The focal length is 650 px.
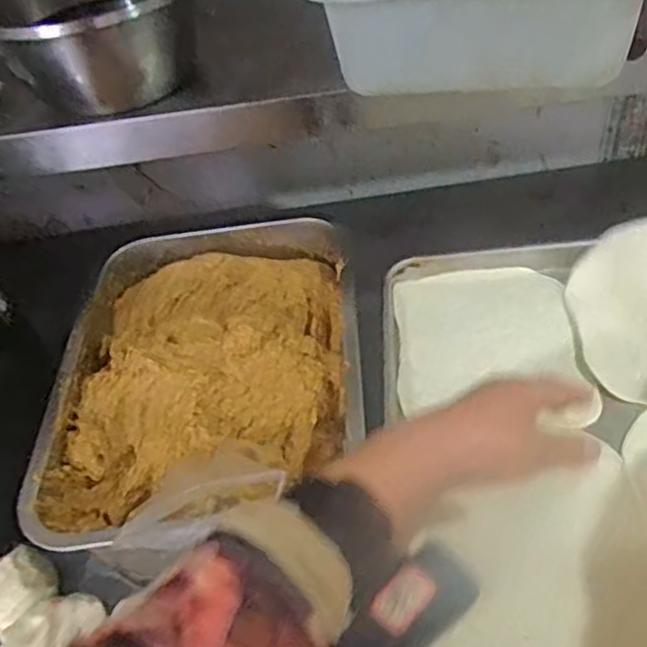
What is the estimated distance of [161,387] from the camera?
1.968 feet

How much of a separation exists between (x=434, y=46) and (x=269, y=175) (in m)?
0.493

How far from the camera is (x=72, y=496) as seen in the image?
55.1 centimetres

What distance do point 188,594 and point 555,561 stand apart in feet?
0.951

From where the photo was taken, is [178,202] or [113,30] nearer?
[113,30]

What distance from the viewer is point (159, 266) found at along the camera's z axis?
727 mm

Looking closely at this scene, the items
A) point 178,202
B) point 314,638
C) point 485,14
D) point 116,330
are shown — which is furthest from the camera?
point 178,202

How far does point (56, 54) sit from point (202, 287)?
0.241 metres

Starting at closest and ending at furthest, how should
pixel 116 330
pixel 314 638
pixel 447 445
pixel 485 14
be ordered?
pixel 314 638 < pixel 447 445 < pixel 485 14 < pixel 116 330

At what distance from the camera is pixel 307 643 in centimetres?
28.8

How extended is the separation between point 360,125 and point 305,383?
0.452 metres

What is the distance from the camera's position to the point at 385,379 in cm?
57.5

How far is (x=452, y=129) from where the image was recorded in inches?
36.27

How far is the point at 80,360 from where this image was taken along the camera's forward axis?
24.54 inches

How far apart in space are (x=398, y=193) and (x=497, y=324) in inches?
16.89

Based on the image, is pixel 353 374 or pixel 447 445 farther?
pixel 353 374

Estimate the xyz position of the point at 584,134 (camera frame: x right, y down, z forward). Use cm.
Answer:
(38.3, -27.6, 92.6)

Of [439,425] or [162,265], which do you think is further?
[162,265]

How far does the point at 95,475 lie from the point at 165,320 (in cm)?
17.6

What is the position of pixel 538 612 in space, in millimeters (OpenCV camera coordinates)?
(152, 204, 441)

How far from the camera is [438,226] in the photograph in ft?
3.370

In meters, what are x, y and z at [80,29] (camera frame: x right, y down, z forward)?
(-0.186, -0.229, 0.545)

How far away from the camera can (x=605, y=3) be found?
0.459 metres
